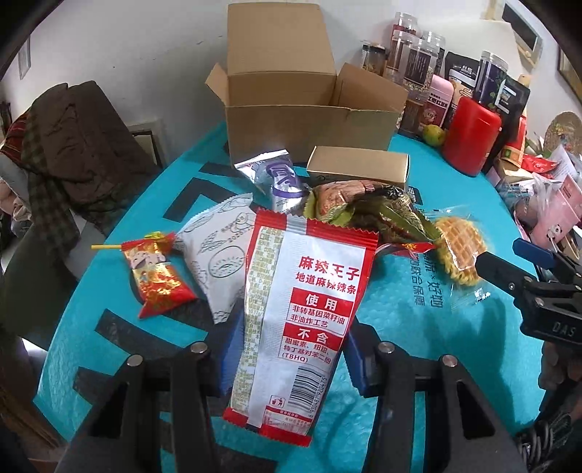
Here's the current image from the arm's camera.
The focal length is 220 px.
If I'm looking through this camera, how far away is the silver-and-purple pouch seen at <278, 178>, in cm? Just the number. 19.4
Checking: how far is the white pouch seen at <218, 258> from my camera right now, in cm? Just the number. 15.3
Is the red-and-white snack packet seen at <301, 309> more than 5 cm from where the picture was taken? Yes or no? yes
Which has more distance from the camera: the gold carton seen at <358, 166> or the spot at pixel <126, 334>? gold carton seen at <358, 166>
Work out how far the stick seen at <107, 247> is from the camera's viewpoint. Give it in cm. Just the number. 15.9
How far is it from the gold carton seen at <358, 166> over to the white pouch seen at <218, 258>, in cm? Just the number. 14.7
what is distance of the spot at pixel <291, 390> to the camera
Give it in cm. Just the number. 8.7
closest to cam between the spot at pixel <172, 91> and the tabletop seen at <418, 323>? tabletop seen at <418, 323>
